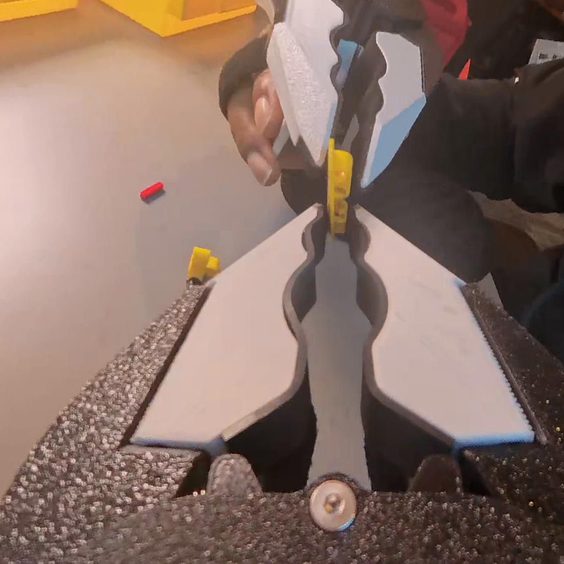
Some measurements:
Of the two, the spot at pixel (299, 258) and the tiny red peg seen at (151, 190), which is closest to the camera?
The spot at pixel (299, 258)

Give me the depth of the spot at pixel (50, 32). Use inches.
Around 12.6 in

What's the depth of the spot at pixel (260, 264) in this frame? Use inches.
Around 4.1 in

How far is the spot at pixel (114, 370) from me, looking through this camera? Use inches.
Around 3.2 in

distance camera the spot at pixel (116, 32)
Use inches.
Around 13.9 in

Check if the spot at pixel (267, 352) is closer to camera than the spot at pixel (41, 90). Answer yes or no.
Yes

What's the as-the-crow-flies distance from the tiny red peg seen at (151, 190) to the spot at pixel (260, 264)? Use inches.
Around 6.5 in

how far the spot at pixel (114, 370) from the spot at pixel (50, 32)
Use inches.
Around 13.6 in

